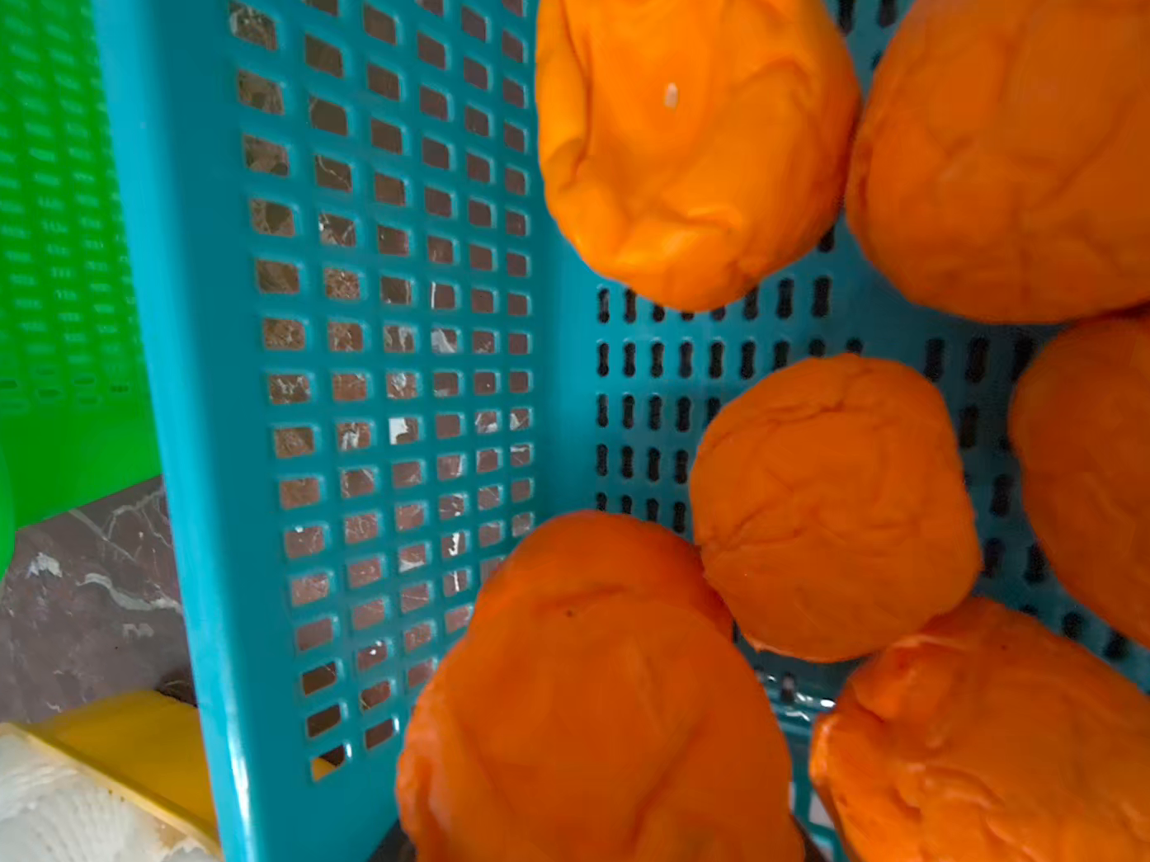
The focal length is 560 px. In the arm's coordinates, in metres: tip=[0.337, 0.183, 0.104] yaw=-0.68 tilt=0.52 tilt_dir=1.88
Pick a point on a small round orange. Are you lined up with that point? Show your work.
Small round orange: pixel (831, 506)
Spot straight below the gripper: (594, 812)
Gap right in the image ≈ 0.032 m
Gap up in the image ≈ 0.046 m
Image right, in the arm's axes = (cos(yaw), sin(yaw)) = (cos(-0.68), sin(-0.68)) = (0.778, -0.629)
Image up, in the arm's axes = (-sin(yaw), cos(yaw)) = (0.629, 0.778)
Move = gap right × image right + gap up × image up = 0.032 × (0.778, -0.629) + 0.046 × (0.629, 0.778) = (0.054, 0.016) m
Goal = tip + move = (0.337, 0.183) + (0.054, 0.016) = (0.391, 0.199) m
Distance to move = √(0.054² + 0.016²) = 0.056 m
Lined up (within 0.02 m)? 0.056 ≥ 0.02, so no
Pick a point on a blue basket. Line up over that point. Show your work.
Blue basket: pixel (413, 386)
Spot straight below the gripper: (594, 812)
Gap right in the image ≈ -0.071 m
Gap up in the image ≈ 0.066 m
Image right, in the arm's axes = (cos(yaw), sin(yaw)) = (cos(-0.68), sin(-0.68)) = (0.778, -0.629)
Image up, in the arm's axes = (-sin(yaw), cos(yaw)) = (0.629, 0.778)
Move = gap right × image right + gap up × image up = -0.071 × (0.778, -0.629) + 0.066 × (0.629, 0.778) = (-0.014, 0.096) m
Goal = tip + move = (0.337, 0.183) + (-0.014, 0.096) = (0.323, 0.279) m
Distance to move = √((-0.014)² + 0.096²) = 0.097 m
Lined up already (within 0.02 m)? 0.097 ≥ 0.02, so no
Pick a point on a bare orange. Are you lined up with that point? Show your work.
Bare orange: pixel (1100, 149)
Spot straight below the gripper: (594, 812)
Gap right in the image ≈ 0.061 m
Gap up in the image ≈ 0.096 m
Image right, in the arm's axes = (cos(yaw), sin(yaw)) = (cos(-0.68), sin(-0.68)) = (0.778, -0.629)
Image up, in the arm's axes = (-sin(yaw), cos(yaw)) = (0.629, 0.778)
Move = gap right × image right + gap up × image up = 0.061 × (0.778, -0.629) + 0.096 × (0.629, 0.778) = (0.108, 0.036) m
Goal = tip + move = (0.337, 0.183) + (0.108, 0.036) = (0.445, 0.219) m
Distance to move = √(0.108² + 0.036²) = 0.114 m
Lined up (within 0.02 m)? 0.114 ≥ 0.02, so no
